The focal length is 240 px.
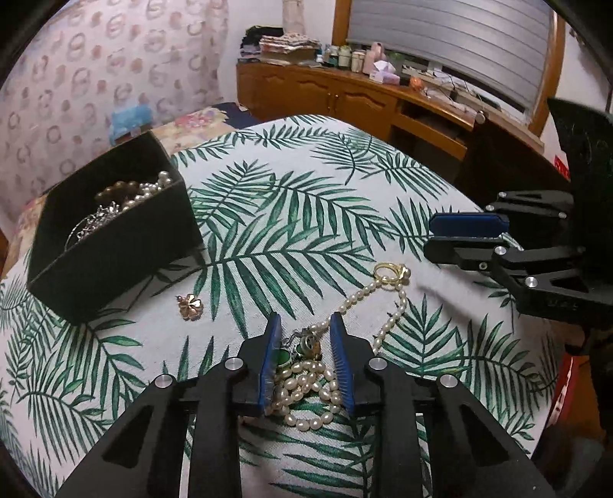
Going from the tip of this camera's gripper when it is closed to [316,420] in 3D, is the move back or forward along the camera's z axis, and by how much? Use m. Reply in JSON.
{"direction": "back", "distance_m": 0.032}

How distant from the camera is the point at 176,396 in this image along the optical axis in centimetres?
6.0

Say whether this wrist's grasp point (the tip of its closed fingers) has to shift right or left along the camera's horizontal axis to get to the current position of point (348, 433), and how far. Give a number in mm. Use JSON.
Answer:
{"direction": "right", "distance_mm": 22}

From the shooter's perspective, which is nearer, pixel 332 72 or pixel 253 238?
pixel 253 238

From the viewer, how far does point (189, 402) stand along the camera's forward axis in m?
0.061

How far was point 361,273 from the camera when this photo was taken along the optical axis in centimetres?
15.7

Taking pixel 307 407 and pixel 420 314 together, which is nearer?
pixel 307 407

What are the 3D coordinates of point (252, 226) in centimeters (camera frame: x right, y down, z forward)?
(-4.1, -2.5, 17.3)

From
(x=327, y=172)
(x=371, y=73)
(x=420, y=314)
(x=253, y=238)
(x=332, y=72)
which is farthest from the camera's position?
(x=332, y=72)

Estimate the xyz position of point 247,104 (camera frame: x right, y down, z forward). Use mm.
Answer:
(-526, -1388, 1709)

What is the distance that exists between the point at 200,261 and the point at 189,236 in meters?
0.019

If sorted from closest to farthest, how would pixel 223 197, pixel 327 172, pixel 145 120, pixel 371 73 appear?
1. pixel 223 197
2. pixel 327 172
3. pixel 371 73
4. pixel 145 120

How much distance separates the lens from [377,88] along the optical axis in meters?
0.903

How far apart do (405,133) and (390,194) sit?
1.151 meters

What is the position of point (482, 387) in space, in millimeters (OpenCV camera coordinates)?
(119, 86, 109)

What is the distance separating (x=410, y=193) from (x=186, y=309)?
22.6 cm

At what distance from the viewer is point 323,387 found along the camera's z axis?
110 mm

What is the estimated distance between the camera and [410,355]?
125 millimetres

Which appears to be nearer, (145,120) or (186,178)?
(186,178)

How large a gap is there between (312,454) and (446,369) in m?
0.095

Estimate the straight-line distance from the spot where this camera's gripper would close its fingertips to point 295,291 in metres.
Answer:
0.022

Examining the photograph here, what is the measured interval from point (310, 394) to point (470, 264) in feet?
0.369

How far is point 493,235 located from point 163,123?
2120 mm

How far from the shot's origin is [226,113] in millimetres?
1060

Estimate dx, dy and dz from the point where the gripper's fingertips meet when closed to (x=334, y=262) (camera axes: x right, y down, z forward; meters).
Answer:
(0.019, -0.033, 0.030)

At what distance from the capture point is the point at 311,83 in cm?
115.4

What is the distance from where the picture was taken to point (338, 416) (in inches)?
4.04
